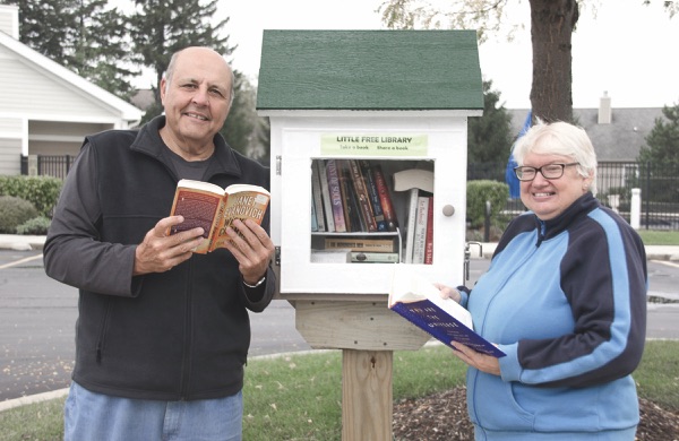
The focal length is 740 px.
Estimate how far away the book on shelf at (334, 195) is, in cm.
259.0
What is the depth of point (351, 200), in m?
2.602
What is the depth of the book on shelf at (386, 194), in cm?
261.9
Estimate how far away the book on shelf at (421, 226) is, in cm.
252.9
